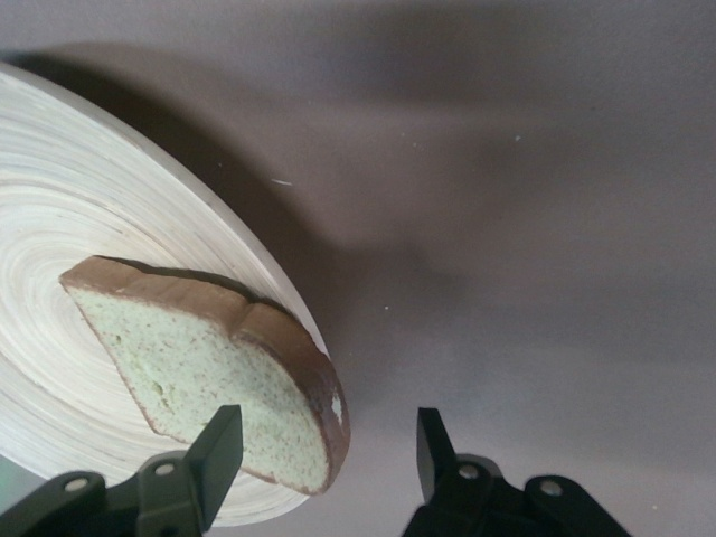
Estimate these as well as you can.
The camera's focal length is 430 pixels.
Estimate the camera's range to the spot at (173, 393).
0.215 m.
Am I right that the spot at (338, 19) is closer to the camera than the spot at (115, 502), or not?
No.
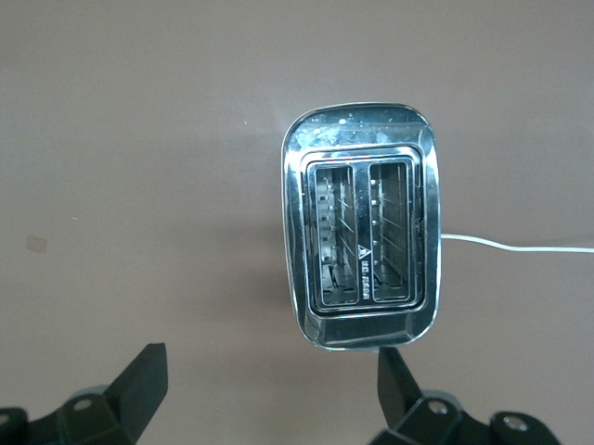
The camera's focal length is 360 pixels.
Estimate the camera's range to the spot at (330, 400).
0.582 m.
